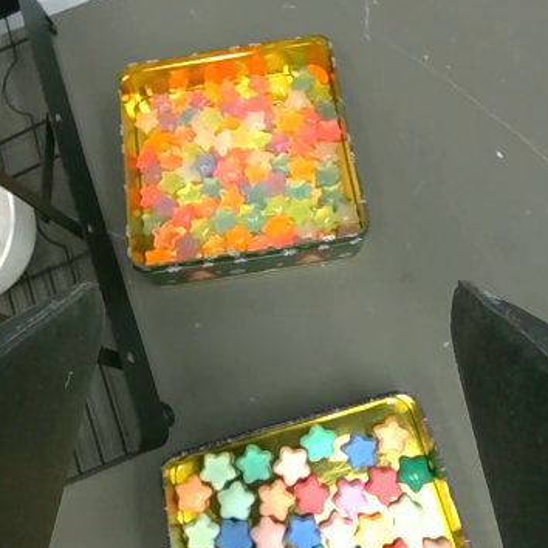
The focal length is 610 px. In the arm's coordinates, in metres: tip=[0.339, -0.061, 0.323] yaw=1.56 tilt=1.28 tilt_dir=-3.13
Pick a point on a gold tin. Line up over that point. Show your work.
Gold tin: at (316, 225)
Where the gripper would land: (311, 411)
Offset right in the picture ~ 0.007 m
Offset up in the picture ~ 0.138 m
Picture right, in the arm's axes = (cos(yaw), sin(yaw)) = (cos(1.56), sin(1.56)) = (0.011, 1.000)
Picture up, in the arm's axes = (-sin(yaw), cos(yaw)) = (-1.000, 0.011)
Move = offset right * picture right + offset up * picture up = 0.007 * (0.011, 1.000) + 0.138 * (-1.000, 0.011) = (-0.138, 0.009) m
Goal = tip + move = (0.339, -0.061) + (-0.138, 0.009) = (0.201, -0.052) m
Distance to move = sqrt((-0.138)**2 + 0.009**2) = 0.138 m
Lined up already (within 0.02 m)? 0.138 >= 0.02, so no
